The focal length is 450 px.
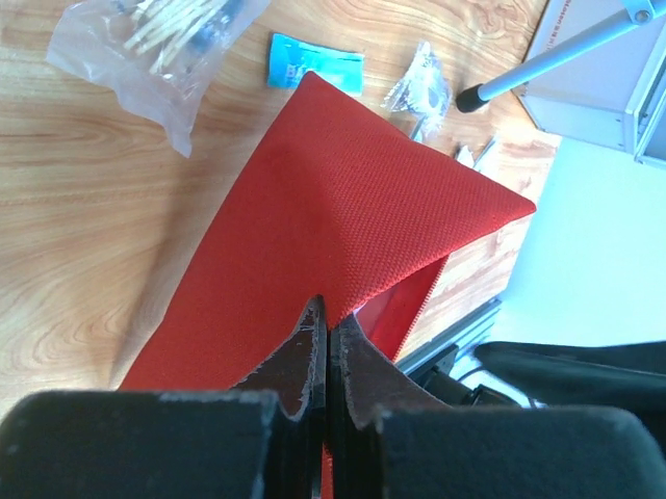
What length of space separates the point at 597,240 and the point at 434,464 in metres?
0.807

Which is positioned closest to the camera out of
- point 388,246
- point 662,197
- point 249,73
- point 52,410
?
point 52,410

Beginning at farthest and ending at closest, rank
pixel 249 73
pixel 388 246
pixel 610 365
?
pixel 249 73 → pixel 610 365 → pixel 388 246

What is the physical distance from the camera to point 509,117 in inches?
19.83

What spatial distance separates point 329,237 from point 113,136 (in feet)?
0.333

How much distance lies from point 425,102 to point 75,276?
24.3 cm

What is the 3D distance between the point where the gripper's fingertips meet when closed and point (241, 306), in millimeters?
37

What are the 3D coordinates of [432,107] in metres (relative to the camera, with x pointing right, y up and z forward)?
(0.072, 0.103, 0.328)

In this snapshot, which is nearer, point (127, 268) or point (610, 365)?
point (610, 365)

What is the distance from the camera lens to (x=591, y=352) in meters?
0.155

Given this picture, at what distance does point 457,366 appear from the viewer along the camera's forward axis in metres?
0.697

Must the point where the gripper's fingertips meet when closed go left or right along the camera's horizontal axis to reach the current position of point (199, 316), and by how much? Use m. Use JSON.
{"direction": "left", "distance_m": 0.053}

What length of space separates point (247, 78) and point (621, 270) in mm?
710

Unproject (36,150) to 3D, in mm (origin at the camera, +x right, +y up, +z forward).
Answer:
(-105, 35, 158)

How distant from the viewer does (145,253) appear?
0.685 ft

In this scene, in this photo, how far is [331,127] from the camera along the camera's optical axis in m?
0.174

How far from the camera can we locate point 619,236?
700 millimetres

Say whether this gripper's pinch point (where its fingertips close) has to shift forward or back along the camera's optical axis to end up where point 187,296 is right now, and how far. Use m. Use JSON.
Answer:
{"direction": "forward", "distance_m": 0.045}

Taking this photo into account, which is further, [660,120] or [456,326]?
[456,326]

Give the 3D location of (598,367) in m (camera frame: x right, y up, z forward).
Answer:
(0.091, -0.040, 0.152)

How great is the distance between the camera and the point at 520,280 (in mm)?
811

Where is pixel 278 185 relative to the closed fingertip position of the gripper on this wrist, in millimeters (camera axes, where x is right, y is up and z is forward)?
(-20, 44, 27)

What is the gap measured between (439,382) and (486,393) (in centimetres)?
6.1

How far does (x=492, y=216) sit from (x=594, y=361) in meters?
0.066

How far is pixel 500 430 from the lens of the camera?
3.2cm

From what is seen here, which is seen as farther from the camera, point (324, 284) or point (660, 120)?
point (660, 120)

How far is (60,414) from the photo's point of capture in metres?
0.033
